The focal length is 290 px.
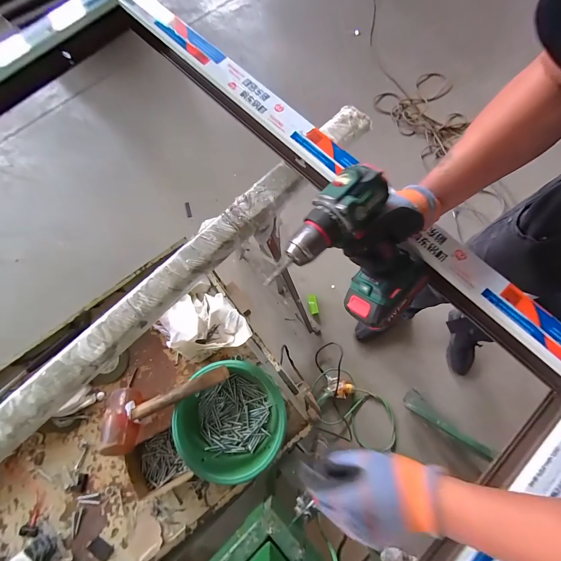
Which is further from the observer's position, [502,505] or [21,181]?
[21,181]

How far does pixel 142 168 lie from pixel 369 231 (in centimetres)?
181.9

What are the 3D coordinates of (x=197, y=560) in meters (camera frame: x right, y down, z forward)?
(-0.286, 0.962, 0.980)

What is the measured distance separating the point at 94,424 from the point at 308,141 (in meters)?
0.75

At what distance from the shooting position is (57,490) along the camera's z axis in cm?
62.1

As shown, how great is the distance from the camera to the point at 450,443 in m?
1.10

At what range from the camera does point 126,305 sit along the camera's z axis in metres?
0.47

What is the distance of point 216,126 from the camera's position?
1.56m

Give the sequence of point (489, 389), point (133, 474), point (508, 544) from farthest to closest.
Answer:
point (489, 389)
point (133, 474)
point (508, 544)

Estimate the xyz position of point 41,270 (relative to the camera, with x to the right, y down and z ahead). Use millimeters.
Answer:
(-1195, -52, 1424)

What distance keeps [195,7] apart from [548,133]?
7.517 ft

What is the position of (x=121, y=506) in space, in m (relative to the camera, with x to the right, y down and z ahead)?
(-0.341, 0.484, 0.611)

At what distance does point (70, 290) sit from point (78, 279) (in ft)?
0.23

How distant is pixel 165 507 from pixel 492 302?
73.7 centimetres

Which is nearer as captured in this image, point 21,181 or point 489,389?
point 489,389

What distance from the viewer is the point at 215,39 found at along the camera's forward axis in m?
1.76

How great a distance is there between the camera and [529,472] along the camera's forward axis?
13.65 inches

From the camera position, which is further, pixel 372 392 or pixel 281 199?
pixel 372 392

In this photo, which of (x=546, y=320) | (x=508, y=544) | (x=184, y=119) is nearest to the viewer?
(x=508, y=544)

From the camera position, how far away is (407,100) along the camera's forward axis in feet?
5.19

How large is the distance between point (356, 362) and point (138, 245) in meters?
1.52

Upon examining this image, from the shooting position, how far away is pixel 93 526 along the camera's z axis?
1.974ft

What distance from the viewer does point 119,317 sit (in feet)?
1.53
